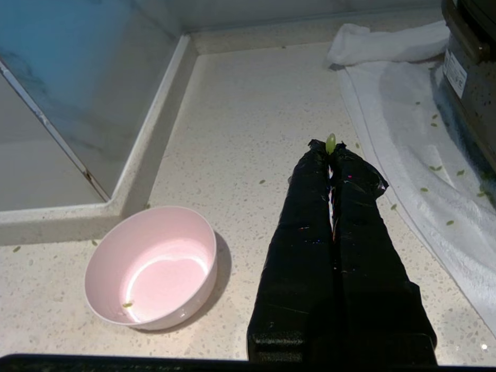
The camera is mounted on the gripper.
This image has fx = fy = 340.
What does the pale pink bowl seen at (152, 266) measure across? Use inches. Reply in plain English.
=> A grasp on the pale pink bowl seen at (152, 266) requires a jaw opening of about 4.7 inches.
